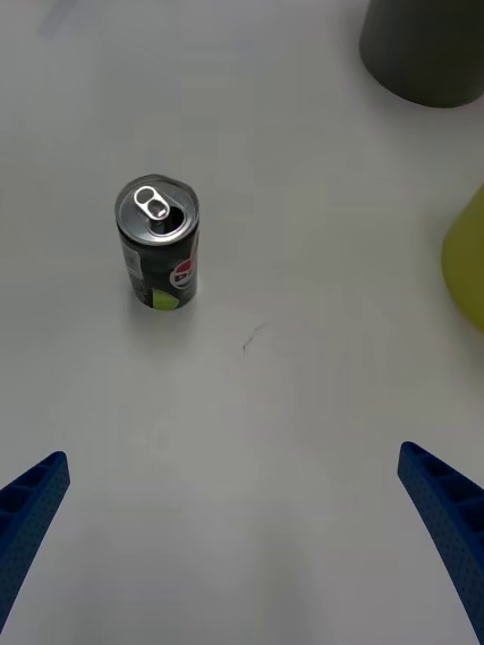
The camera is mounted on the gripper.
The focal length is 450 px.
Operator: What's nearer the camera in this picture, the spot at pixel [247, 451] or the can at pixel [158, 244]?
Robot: can at pixel [158, 244]
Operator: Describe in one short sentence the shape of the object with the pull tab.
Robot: It is a cylinder.
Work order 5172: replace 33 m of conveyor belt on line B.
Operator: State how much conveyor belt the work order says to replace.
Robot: 33 m of conveyor belt
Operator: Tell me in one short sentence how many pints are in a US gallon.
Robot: There are eight pints in a US gallon.
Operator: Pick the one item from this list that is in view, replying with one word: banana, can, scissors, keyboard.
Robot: Can
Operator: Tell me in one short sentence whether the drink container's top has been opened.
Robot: Yes, its top has been opened.
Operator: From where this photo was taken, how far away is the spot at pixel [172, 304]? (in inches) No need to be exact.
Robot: 14
